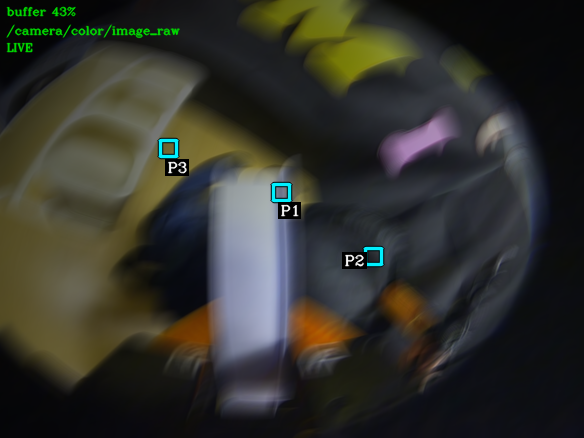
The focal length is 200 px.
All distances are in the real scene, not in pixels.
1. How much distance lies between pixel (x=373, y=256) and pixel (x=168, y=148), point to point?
0.430 meters.
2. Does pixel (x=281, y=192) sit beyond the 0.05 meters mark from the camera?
Yes.
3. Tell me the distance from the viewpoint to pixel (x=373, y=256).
0.260 meters.
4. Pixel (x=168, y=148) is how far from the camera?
0.305 meters.
